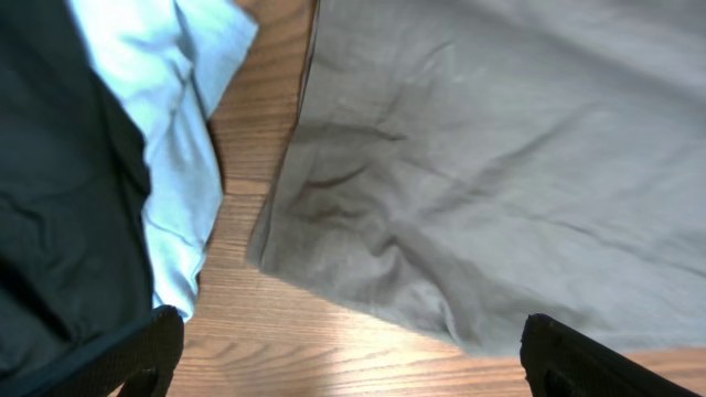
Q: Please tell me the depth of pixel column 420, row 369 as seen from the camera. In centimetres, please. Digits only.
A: 34.0
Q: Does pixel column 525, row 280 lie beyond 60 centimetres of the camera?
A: No
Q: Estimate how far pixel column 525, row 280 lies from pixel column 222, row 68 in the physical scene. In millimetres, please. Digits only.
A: 279
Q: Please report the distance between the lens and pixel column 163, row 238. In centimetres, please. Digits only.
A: 25.3
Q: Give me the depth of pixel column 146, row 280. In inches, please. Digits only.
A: 10.4
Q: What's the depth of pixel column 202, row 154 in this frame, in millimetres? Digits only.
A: 237
